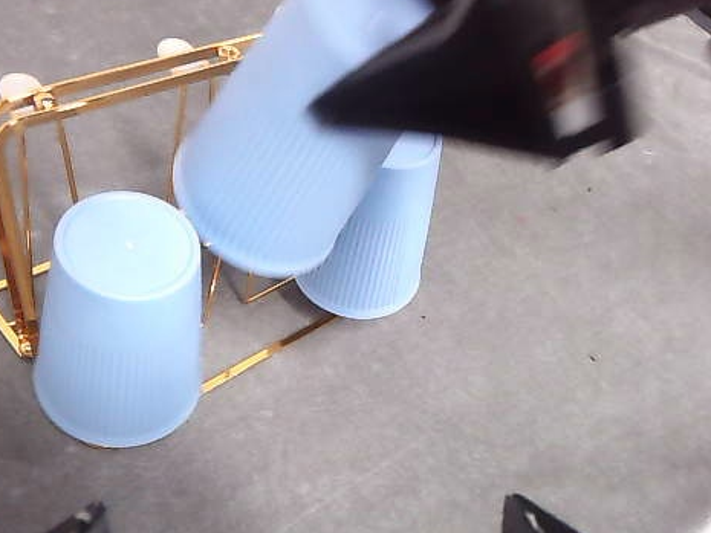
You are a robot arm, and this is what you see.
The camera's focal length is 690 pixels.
Would cropping away the right half of this picture keep the blue cup at (118,367) in view?
yes
If objects are stored in an array ordered by image column, with index 0 at the left, which gets the last index: the top cup at (271,180) or the blue cup at (118,367)?
the top cup
